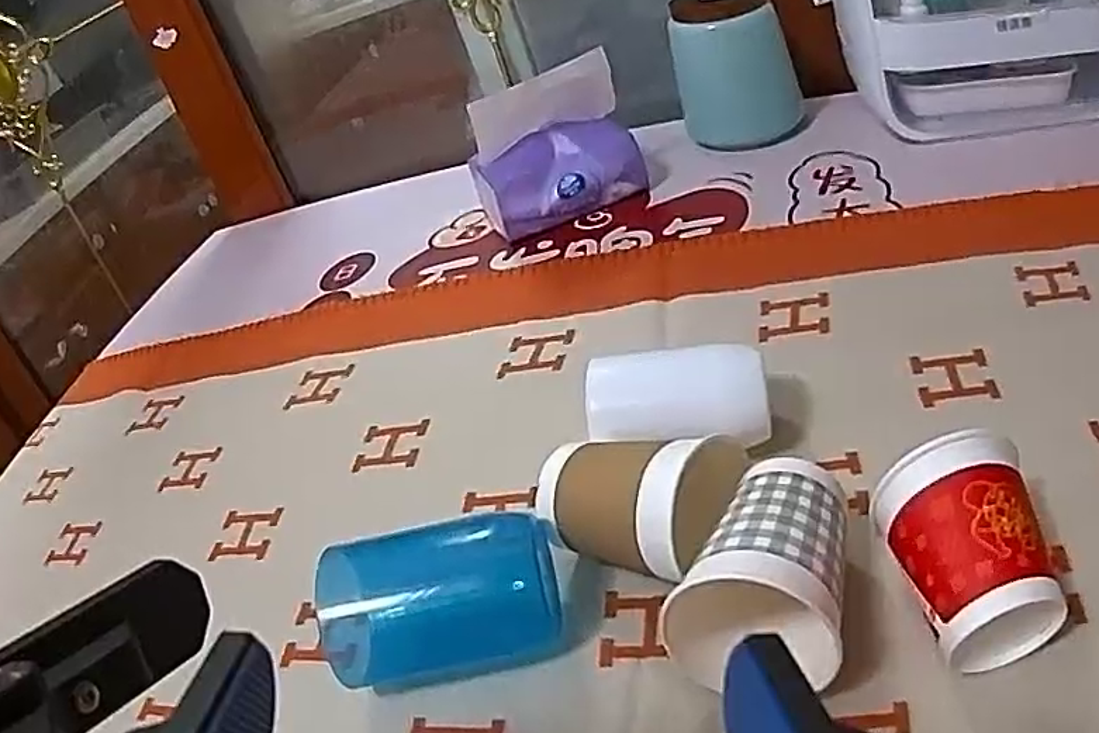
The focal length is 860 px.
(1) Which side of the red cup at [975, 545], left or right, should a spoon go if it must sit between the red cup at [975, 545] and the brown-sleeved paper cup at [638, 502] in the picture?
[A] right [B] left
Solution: [B]
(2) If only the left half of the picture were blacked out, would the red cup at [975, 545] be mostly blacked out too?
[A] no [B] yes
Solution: [A]
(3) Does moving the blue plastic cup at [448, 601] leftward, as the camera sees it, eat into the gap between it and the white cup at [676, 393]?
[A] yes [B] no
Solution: [B]
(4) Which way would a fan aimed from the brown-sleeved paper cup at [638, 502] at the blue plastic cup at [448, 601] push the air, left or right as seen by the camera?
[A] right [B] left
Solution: [B]
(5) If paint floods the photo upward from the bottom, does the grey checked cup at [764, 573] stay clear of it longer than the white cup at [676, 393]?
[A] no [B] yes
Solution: [A]
